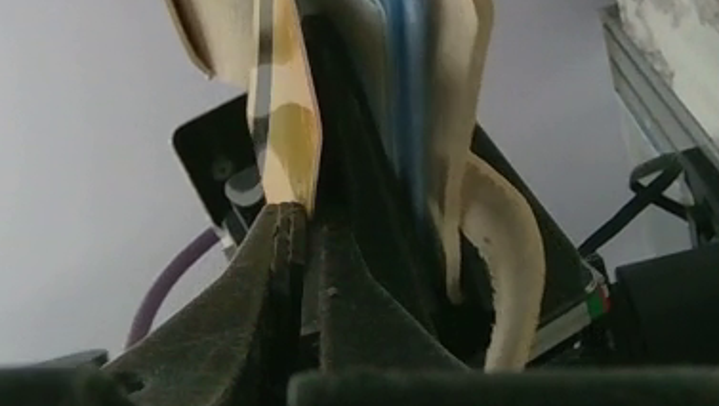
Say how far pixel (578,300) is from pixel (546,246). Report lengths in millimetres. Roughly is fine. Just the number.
24

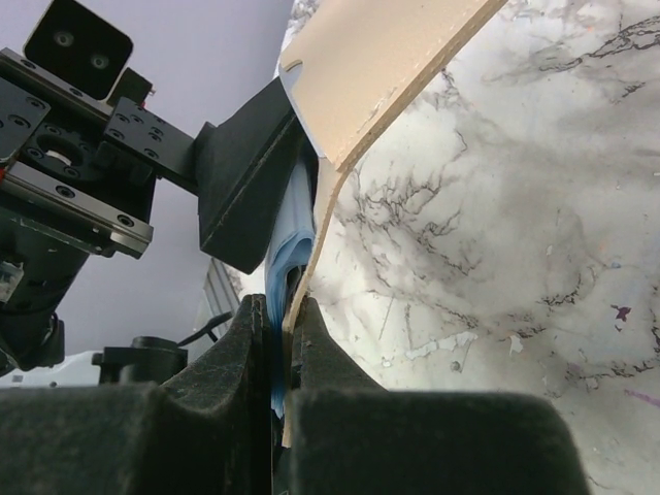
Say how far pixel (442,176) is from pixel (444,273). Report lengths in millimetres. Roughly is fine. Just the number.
57

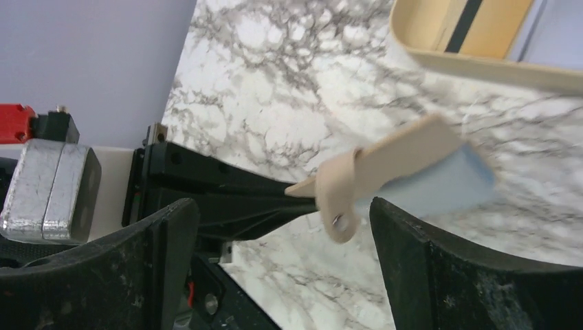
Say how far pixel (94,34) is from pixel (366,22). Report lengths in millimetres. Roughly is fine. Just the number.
486

